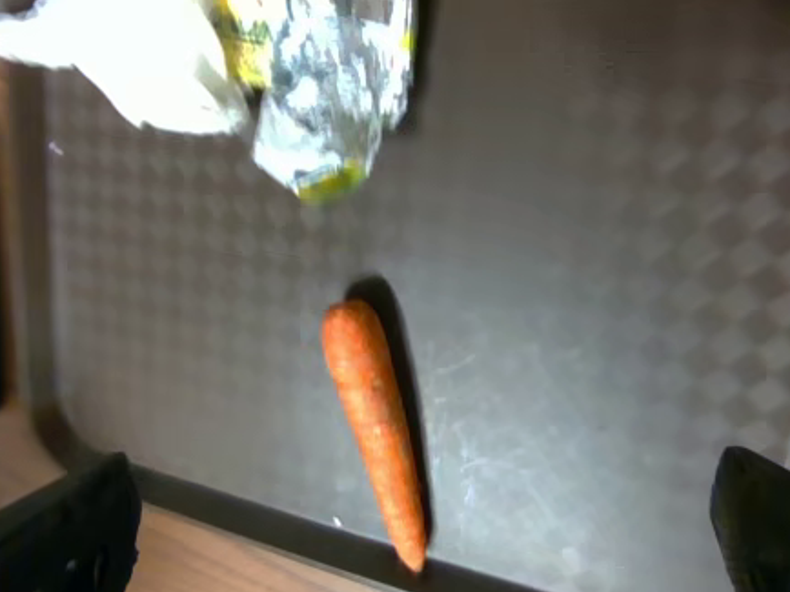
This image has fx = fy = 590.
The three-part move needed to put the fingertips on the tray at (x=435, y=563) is 1.1 cm right, 17.8 cm down and 13.9 cm forward.
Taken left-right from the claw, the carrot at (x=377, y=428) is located 1.6 cm left.
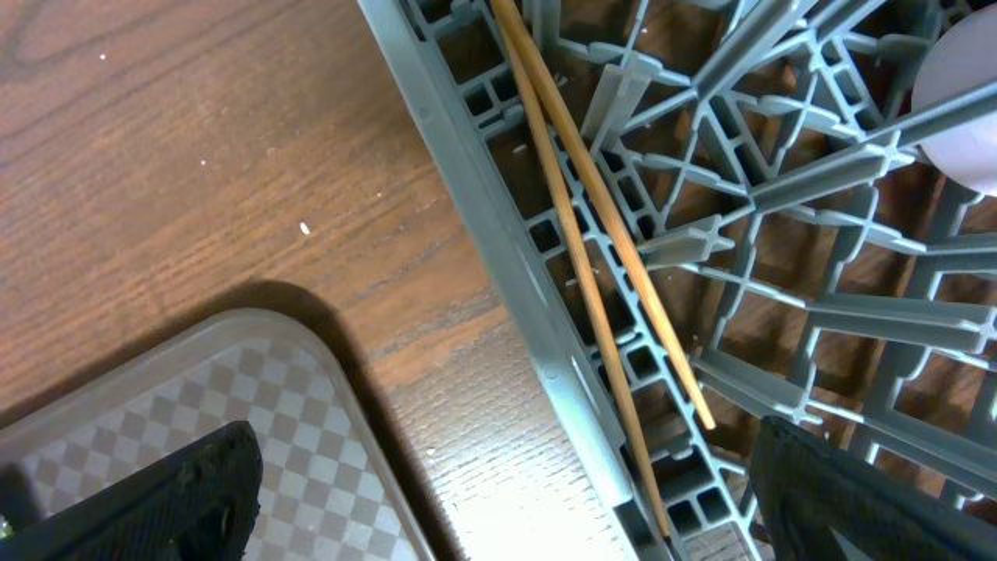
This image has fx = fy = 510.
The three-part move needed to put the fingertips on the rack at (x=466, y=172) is 0.8 cm left, 4.0 cm up and 6.8 cm forward.
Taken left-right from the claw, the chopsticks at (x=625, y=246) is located 5.2 cm right.
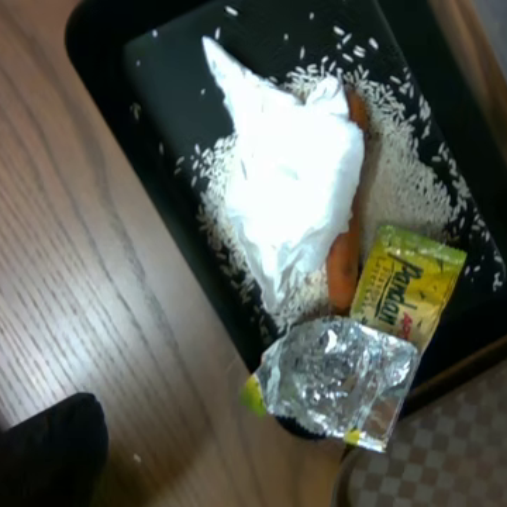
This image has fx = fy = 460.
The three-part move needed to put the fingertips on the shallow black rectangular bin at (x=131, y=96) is 11.0 cm left, 3.7 cm up and 21.4 cm forward.
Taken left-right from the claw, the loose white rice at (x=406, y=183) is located 5.7 cm right.
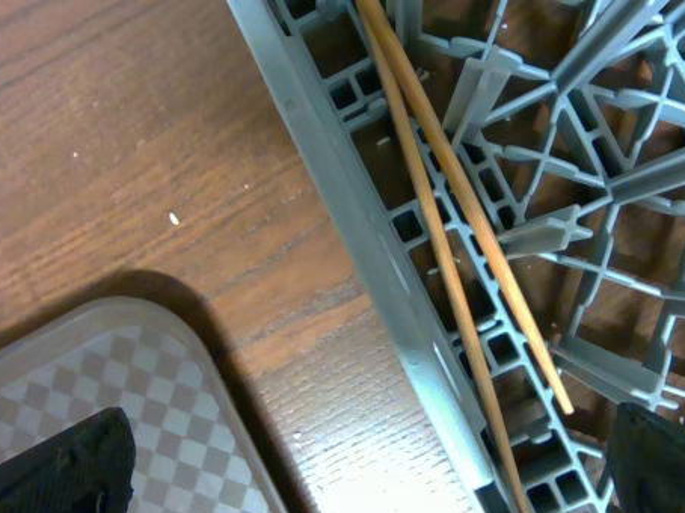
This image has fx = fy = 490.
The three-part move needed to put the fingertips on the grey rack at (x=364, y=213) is 0.1 cm right, 2.8 cm up and 6.1 cm forward.
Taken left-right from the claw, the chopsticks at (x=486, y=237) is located 5.2 cm right.
